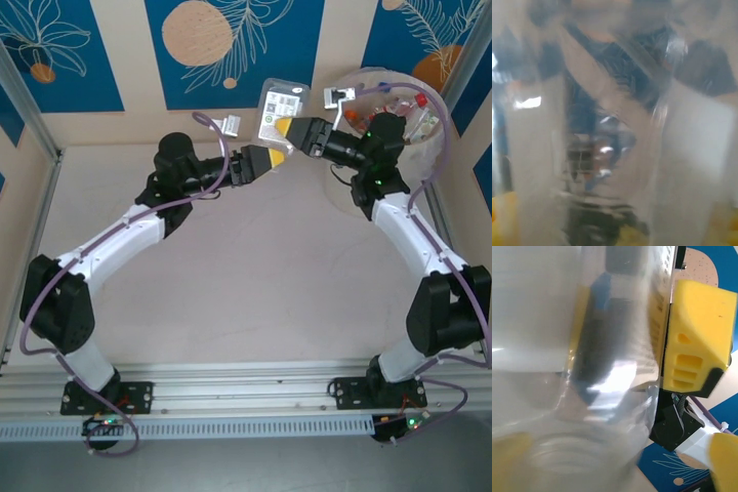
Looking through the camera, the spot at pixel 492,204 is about 7 centimetres away.
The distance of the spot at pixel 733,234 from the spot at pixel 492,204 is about 8 centimetres.
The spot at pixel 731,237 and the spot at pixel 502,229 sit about 7 centimetres from each other.
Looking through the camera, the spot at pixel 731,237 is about 6 centimetres away.
